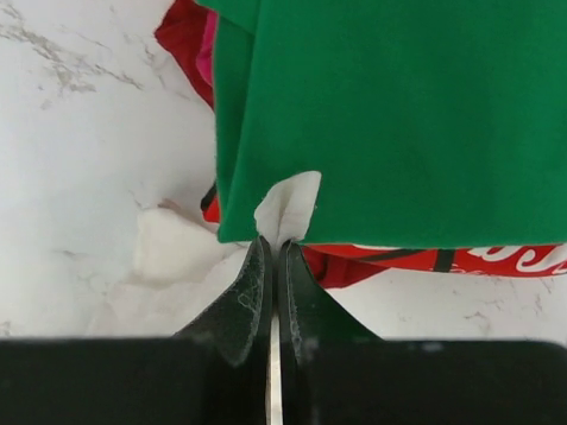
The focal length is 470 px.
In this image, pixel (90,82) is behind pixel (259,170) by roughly 12.0 centimetres.
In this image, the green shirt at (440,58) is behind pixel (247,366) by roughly 9.1 centimetres.
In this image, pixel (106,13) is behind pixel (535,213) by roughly 10.1 centimetres.
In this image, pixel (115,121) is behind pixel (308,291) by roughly 17.8 centimetres.
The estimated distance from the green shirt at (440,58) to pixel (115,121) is 20.2 centimetres.
